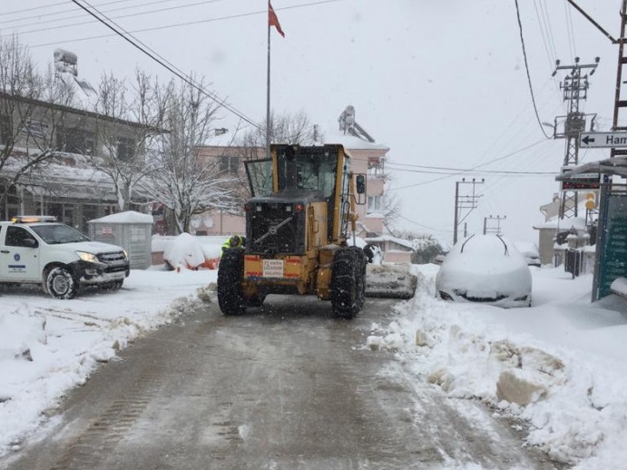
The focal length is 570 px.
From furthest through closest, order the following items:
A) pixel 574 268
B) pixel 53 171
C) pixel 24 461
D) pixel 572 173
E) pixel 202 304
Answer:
1. pixel 53 171
2. pixel 574 268
3. pixel 202 304
4. pixel 572 173
5. pixel 24 461

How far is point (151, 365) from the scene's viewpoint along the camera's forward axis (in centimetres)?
687

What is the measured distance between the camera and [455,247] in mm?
12474

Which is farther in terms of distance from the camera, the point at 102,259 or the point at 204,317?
the point at 102,259

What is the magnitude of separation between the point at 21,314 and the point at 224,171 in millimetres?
22133

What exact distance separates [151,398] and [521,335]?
4449 mm

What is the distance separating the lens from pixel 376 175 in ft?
163

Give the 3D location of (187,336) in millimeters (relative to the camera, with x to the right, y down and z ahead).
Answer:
(-1898, 1522, 8587)

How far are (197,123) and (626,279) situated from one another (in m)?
20.8

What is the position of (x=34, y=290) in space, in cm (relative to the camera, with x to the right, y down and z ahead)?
(-664, 133, 1349)

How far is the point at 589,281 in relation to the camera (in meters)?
12.6

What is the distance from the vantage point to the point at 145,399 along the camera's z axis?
557 cm

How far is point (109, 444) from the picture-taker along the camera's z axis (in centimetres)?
447

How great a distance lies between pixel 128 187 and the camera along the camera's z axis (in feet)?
77.7

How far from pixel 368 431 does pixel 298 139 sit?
30507 millimetres

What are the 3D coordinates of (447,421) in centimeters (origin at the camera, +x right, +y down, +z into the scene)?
(118, 164, 511)

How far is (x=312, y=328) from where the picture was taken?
9.47 metres

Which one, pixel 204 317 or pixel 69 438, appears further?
pixel 204 317

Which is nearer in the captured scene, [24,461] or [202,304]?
[24,461]

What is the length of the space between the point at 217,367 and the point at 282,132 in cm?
2870

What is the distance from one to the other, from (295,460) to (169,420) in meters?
1.38

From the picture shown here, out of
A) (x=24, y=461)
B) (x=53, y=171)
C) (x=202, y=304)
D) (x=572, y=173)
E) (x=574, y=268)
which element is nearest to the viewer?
(x=24, y=461)

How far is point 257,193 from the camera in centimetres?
1201
